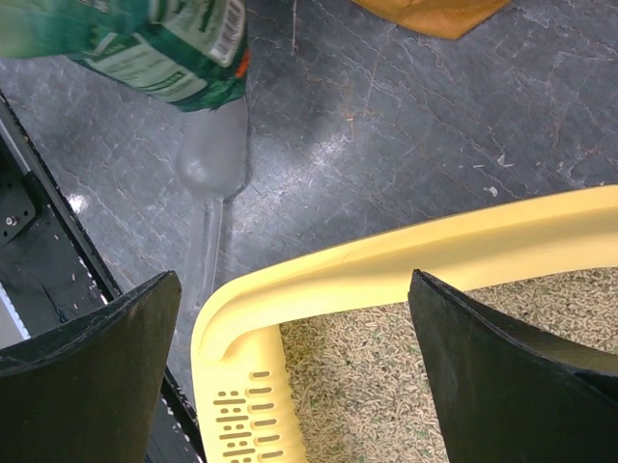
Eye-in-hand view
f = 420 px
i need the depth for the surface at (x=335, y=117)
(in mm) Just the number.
368

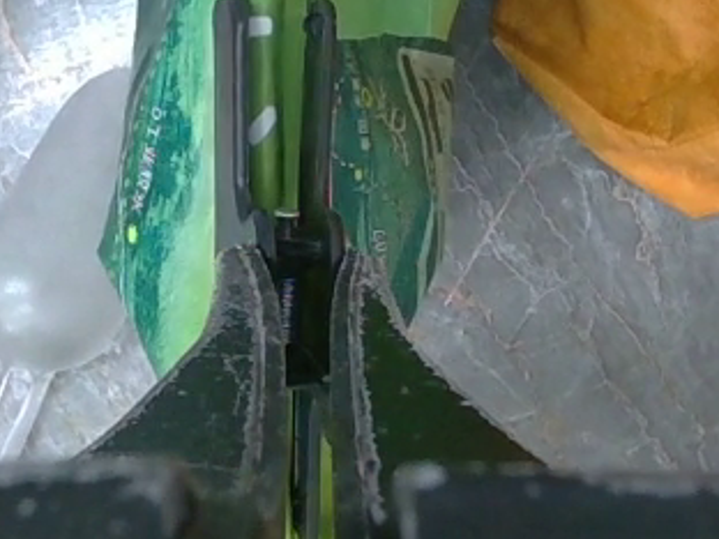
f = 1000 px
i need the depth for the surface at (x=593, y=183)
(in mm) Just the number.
363

